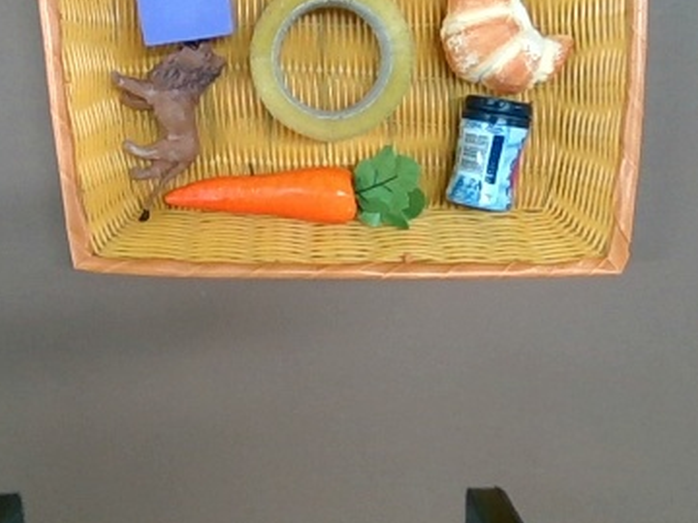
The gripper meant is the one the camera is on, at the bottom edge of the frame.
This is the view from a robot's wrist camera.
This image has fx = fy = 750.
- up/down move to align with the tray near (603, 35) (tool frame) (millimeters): up: 151
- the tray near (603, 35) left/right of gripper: right
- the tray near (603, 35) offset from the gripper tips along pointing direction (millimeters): 361
